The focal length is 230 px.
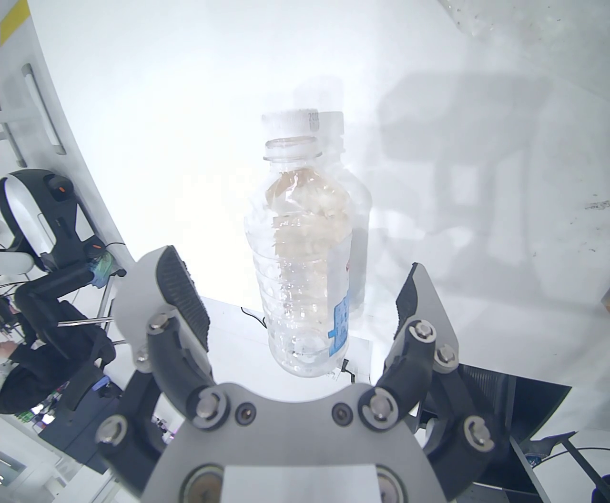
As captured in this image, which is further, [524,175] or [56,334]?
[56,334]

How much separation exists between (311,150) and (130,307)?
12.2 centimetres

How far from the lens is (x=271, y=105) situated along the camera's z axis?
14.1 centimetres

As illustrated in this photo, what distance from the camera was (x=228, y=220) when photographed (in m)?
0.21

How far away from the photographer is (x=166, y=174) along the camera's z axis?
0.20 m

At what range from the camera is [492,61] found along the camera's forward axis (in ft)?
0.31

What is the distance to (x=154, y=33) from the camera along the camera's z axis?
14.2 cm

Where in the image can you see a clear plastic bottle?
[294, 190]

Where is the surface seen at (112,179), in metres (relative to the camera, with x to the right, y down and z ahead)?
(-0.204, -0.082, 0.240)

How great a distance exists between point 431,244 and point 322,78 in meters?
0.12

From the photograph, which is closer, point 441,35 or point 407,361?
point 407,361

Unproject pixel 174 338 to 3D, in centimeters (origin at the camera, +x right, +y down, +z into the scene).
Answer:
(-4.1, 2.8, 7.5)

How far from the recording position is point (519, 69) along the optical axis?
9.1cm

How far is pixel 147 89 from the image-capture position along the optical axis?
16.7 cm

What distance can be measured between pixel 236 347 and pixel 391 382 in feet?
5.53

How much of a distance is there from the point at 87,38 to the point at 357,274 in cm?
29.2

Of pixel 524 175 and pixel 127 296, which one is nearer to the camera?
pixel 127 296

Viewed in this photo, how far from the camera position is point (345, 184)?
0.491ft
